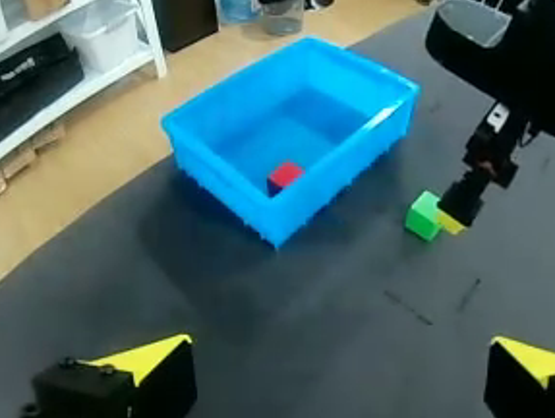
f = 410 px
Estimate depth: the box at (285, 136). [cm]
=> 46.7 centimetres
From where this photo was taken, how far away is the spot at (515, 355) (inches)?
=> 3.4 inches
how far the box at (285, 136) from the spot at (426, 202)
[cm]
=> 18.5 centimetres
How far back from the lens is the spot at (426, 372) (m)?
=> 0.291 metres
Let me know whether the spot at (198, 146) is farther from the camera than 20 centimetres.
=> yes
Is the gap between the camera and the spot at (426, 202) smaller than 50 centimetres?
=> yes
